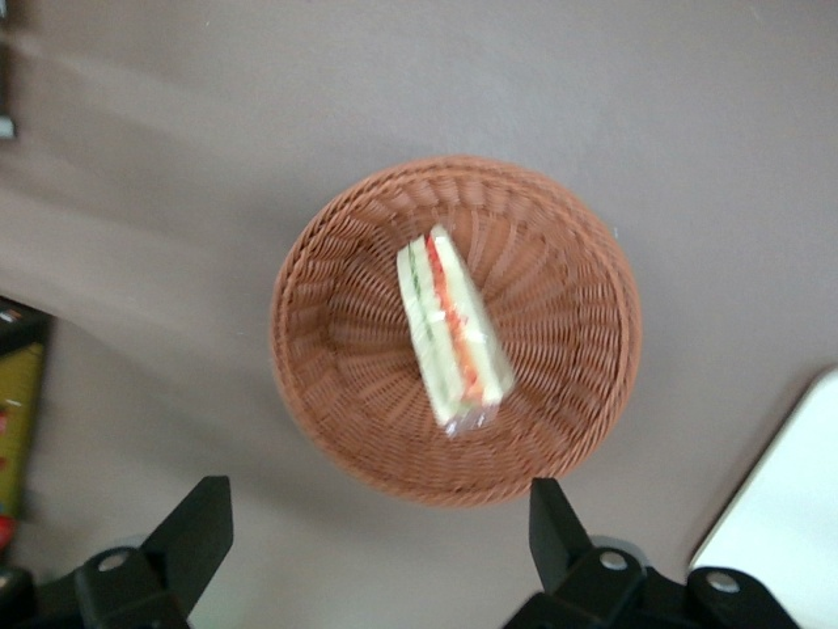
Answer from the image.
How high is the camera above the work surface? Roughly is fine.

44 cm

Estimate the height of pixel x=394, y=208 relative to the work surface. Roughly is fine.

3 cm

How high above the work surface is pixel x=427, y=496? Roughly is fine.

5 cm

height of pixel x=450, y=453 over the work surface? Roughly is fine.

2 cm

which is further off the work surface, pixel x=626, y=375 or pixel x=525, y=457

pixel x=626, y=375

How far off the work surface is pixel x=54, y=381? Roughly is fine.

0 cm

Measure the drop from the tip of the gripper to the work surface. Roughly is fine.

30 cm

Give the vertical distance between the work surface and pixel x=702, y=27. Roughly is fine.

0 cm

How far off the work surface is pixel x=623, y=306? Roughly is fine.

6 cm

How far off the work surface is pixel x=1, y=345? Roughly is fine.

6 cm

